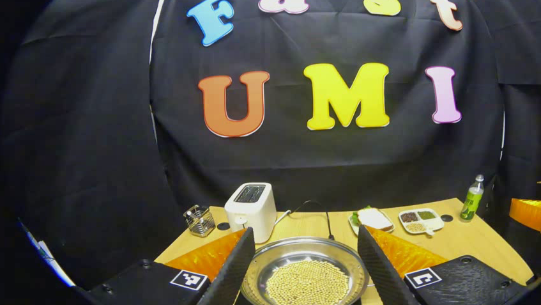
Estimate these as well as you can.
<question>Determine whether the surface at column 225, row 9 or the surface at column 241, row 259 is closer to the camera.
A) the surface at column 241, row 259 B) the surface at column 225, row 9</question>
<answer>A</answer>
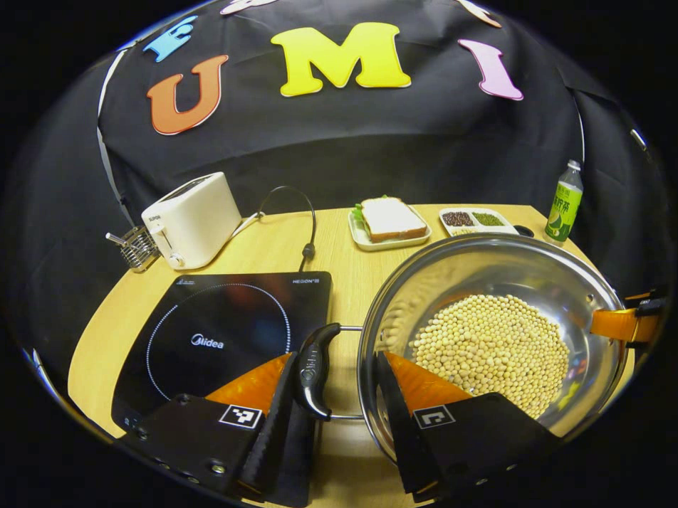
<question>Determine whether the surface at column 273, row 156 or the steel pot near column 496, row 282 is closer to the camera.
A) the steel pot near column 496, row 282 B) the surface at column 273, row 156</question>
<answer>A</answer>
